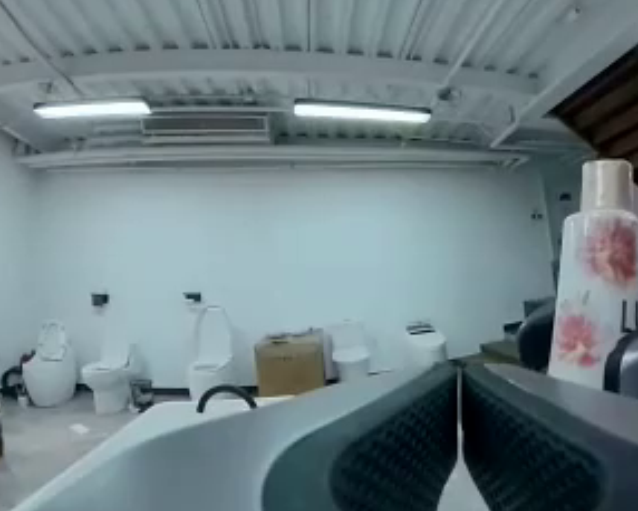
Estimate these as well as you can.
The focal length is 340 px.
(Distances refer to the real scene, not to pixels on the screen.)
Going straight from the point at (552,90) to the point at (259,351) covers 370.6 cm.
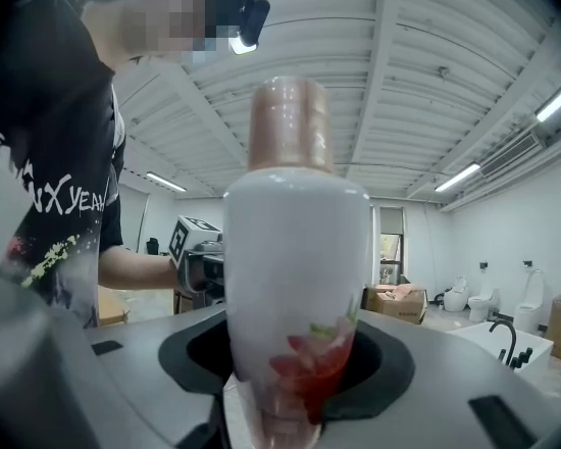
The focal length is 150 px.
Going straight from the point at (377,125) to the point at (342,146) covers 74.5 cm.
